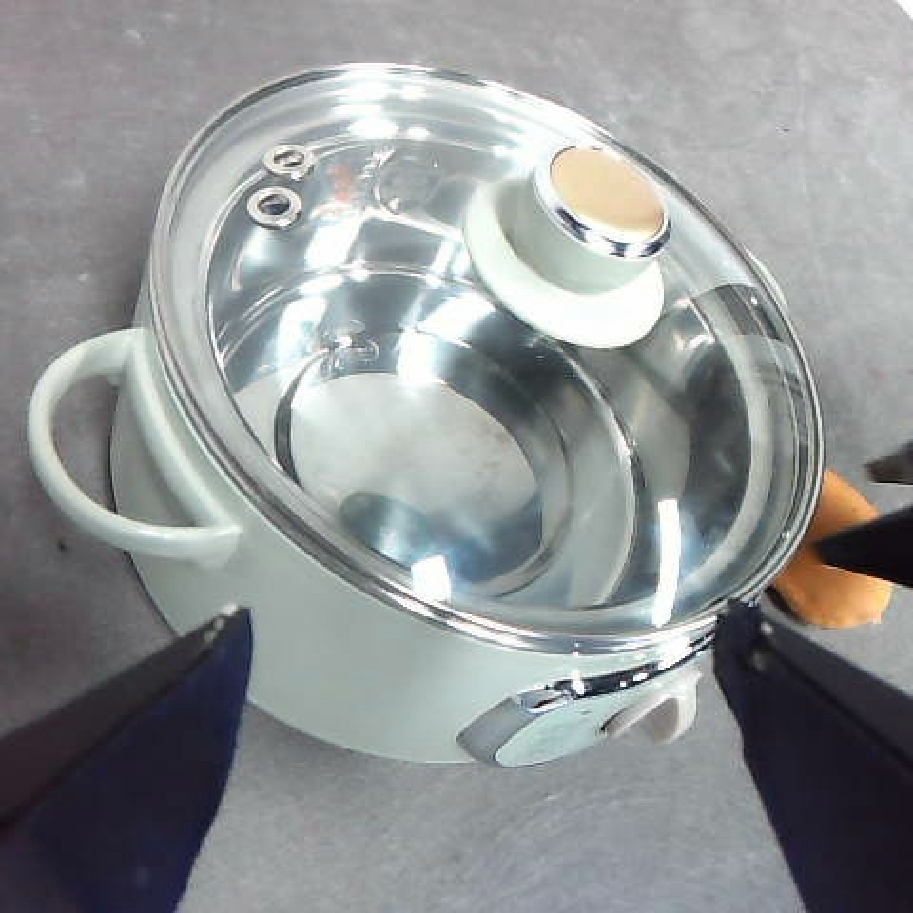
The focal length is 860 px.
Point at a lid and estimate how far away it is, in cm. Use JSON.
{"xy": [465, 343], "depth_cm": 41.7}
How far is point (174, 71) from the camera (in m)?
0.491
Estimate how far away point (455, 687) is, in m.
0.251
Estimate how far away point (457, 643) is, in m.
0.234
